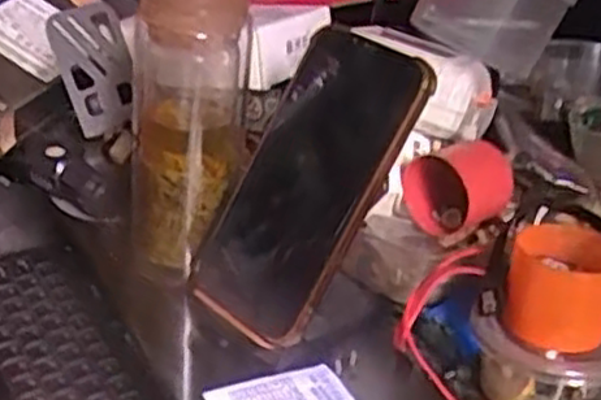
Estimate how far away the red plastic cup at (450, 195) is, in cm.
49.0
